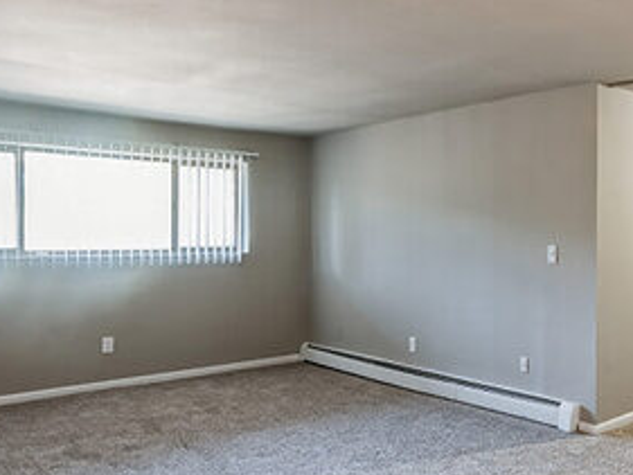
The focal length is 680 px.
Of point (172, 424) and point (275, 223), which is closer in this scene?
point (172, 424)

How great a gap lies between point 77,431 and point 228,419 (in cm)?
94

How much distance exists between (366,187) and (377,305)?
41.7 inches

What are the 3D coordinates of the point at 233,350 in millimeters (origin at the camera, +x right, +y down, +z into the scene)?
(-731, 1036, 6461)

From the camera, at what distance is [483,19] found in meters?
3.06

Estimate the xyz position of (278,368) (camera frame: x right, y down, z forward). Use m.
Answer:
(-0.33, 1.22, 6.50)

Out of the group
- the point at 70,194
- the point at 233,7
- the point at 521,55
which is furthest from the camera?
the point at 70,194

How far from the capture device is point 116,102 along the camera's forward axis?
17.3 feet

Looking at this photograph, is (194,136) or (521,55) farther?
(194,136)

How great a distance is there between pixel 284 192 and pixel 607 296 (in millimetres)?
3448

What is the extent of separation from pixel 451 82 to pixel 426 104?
77cm

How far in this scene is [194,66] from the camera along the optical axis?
4.15 meters

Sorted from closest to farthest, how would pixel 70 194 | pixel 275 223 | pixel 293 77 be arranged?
pixel 293 77, pixel 70 194, pixel 275 223

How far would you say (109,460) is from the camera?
4076 millimetres

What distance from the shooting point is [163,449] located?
13.9 feet

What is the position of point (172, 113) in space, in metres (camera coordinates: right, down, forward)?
(-1.13, -1.00, 5.71)

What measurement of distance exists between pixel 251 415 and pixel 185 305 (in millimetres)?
1584

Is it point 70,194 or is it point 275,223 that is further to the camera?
point 275,223

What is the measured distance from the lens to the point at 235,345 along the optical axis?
21.2ft

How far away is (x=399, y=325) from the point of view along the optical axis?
5775 millimetres

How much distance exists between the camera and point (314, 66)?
4068 mm

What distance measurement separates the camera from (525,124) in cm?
466

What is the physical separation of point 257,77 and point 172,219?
2.14 m
